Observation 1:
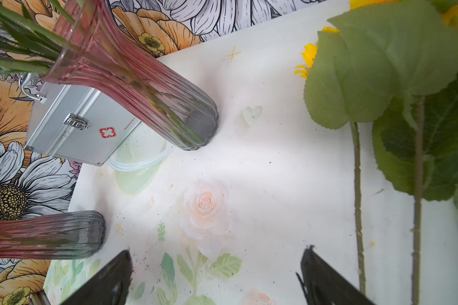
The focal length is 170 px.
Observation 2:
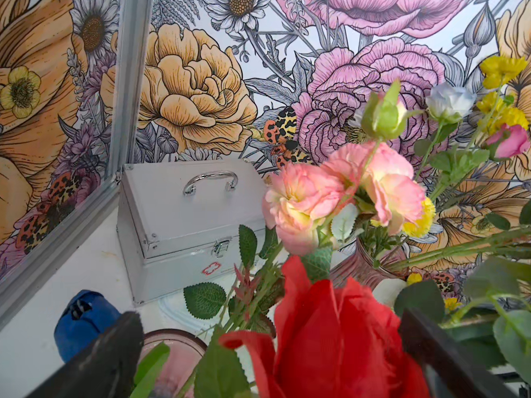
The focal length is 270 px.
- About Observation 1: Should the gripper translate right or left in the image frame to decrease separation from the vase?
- Left
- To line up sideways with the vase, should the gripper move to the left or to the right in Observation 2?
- Right
